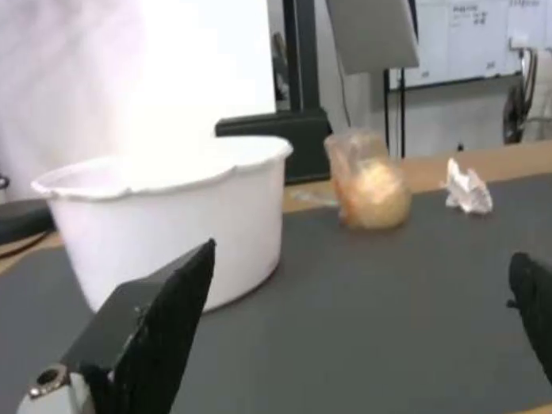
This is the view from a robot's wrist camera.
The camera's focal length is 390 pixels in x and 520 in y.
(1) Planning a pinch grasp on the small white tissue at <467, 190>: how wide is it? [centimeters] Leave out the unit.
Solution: 5.0
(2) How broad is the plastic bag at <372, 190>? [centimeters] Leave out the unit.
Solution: 8.2
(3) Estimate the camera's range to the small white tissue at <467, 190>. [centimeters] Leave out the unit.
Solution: 47.5
